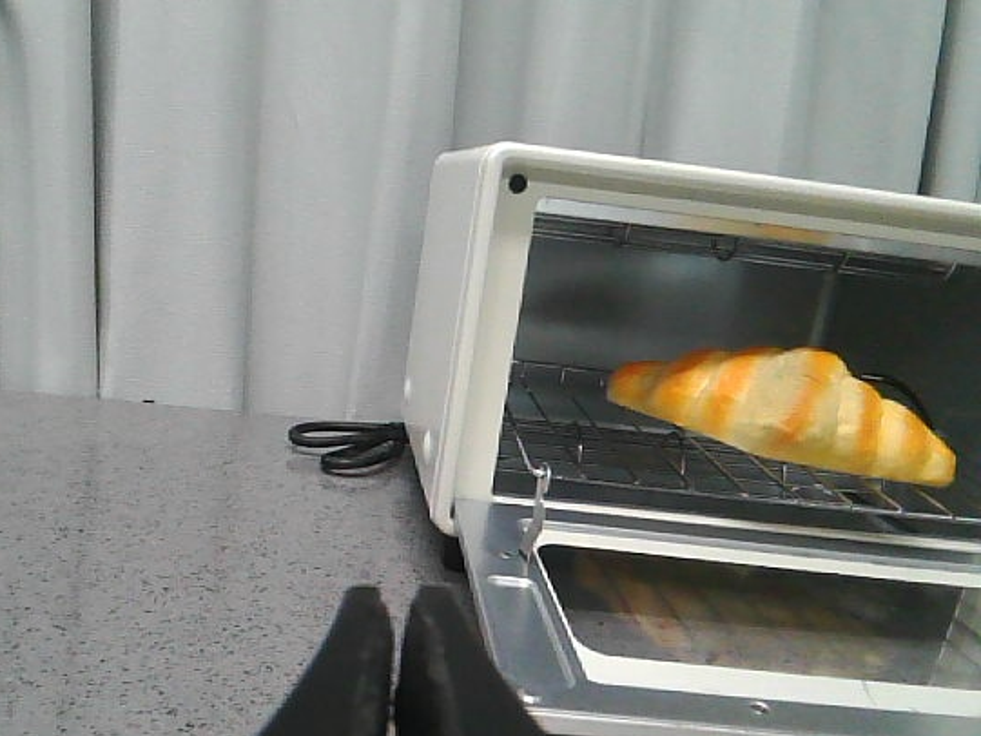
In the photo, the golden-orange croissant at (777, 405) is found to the right of the gripper.
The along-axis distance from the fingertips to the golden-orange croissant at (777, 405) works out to 28.1cm.
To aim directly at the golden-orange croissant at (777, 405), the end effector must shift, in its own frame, down.
